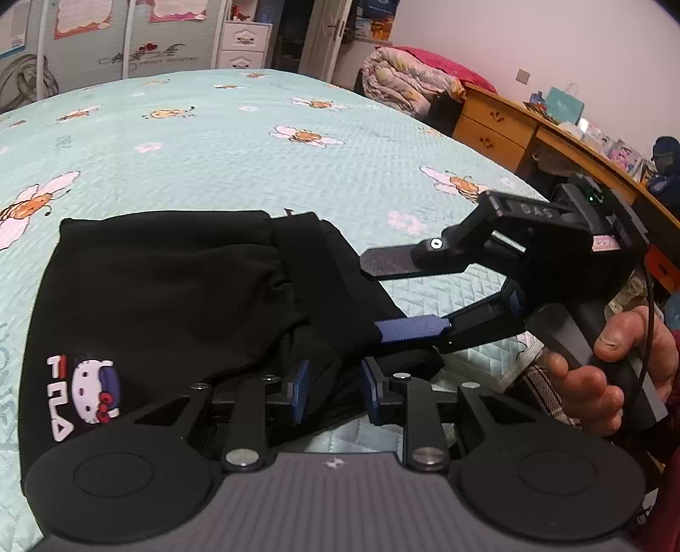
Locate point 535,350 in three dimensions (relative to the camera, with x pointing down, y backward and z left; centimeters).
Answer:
(6.4, -29.2, -21.8)

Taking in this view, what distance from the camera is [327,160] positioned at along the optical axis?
50.7cm

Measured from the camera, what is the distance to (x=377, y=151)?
60.1cm

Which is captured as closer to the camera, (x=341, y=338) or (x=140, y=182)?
(x=341, y=338)

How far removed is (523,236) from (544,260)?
30 millimetres

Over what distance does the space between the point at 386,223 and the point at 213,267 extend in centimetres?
24.4

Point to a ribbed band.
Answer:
(298, 255)

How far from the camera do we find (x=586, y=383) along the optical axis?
0.470 ft

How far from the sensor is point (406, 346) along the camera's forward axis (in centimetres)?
21.0

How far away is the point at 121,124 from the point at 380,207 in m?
0.604

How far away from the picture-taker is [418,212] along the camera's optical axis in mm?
433

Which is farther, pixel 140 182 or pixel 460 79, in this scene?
pixel 460 79

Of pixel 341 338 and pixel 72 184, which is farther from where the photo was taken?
pixel 72 184

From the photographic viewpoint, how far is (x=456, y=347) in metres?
0.226

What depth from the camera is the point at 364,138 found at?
25.92 inches

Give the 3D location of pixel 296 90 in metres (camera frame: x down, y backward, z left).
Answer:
(-0.724, -0.977, 0.138)

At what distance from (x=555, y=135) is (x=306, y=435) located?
151.4cm

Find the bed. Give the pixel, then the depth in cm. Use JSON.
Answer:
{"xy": [255, 161], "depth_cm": 45.0}

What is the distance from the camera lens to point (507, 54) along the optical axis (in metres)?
1.391
